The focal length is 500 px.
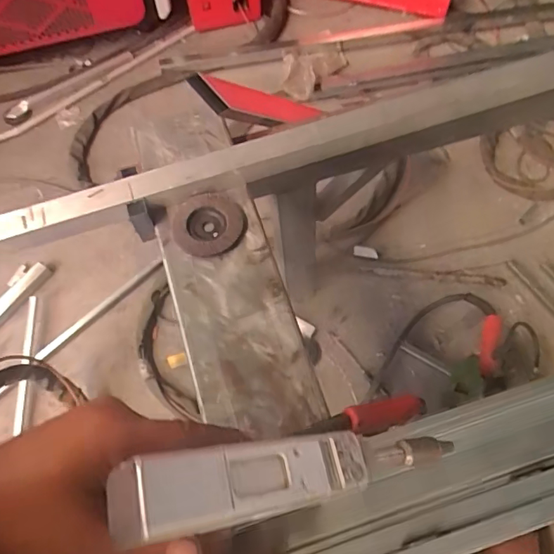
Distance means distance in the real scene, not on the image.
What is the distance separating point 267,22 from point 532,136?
1.101 meters

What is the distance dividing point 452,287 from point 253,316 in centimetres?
91.1

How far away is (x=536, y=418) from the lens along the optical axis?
50.7 cm

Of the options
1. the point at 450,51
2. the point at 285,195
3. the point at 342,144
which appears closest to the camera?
the point at 342,144

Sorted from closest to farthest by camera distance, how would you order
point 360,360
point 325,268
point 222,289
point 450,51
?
point 222,289
point 360,360
point 325,268
point 450,51

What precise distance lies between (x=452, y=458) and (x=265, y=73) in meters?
1.659

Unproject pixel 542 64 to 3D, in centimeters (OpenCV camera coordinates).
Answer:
(39.7, -31.7, 74.5)

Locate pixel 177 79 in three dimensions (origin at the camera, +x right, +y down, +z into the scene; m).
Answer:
(-0.366, -0.729, 1.843)

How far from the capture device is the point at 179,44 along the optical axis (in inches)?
79.90

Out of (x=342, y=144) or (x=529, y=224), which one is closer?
(x=342, y=144)

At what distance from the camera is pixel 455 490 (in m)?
0.484

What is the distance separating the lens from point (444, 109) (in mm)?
742

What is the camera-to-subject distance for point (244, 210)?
0.718 metres

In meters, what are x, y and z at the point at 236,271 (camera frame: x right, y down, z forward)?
(-0.056, -0.007, 0.684)

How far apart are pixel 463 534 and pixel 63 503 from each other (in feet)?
1.204

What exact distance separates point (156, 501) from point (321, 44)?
1.943 metres

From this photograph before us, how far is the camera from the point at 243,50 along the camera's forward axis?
1.931 meters

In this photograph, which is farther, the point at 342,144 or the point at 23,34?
the point at 23,34

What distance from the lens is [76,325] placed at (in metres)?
1.446

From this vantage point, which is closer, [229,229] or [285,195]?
[229,229]

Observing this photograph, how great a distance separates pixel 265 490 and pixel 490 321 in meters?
1.092

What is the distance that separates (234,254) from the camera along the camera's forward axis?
0.699 metres

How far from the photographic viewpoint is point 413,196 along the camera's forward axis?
1.535 m
